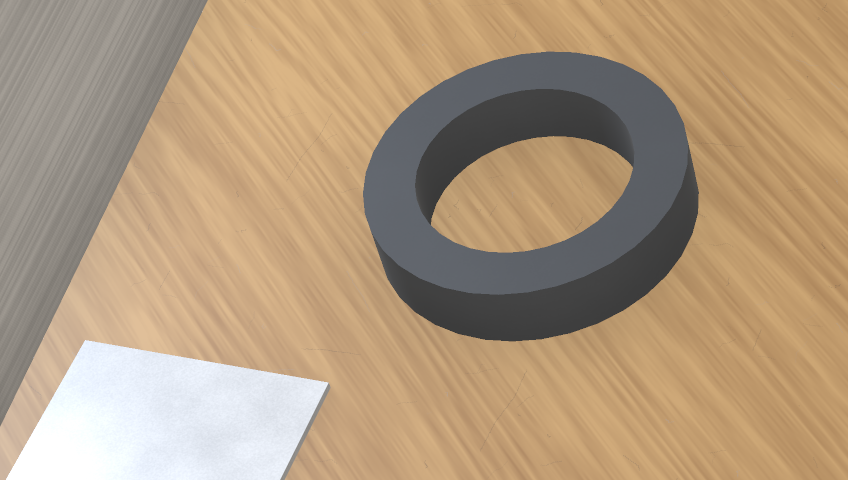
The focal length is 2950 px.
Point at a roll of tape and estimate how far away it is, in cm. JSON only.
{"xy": [561, 270], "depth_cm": 96.6}
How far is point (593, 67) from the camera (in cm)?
102.7
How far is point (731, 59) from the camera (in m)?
1.049
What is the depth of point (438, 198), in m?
1.034
